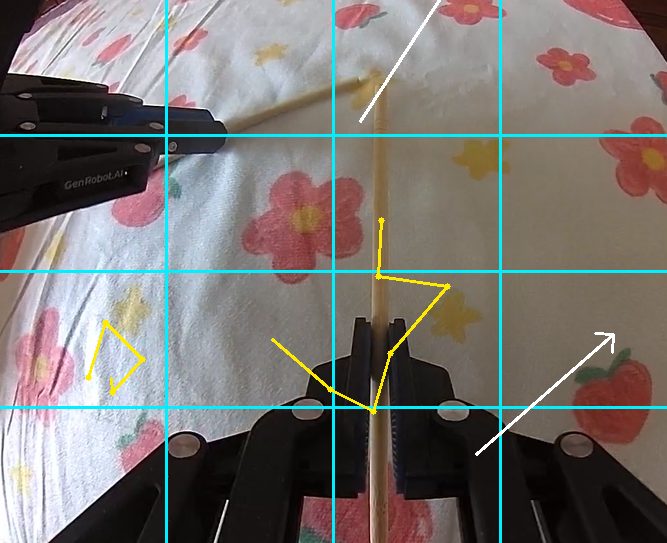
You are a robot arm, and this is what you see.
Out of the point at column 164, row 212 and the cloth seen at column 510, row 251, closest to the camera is the cloth seen at column 510, row 251.
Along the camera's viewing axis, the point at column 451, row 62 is 193 mm out.
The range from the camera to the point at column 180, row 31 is 288 mm.
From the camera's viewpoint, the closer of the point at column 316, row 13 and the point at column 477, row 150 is the point at column 477, row 150.
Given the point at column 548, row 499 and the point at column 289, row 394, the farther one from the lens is the point at column 289, row 394.
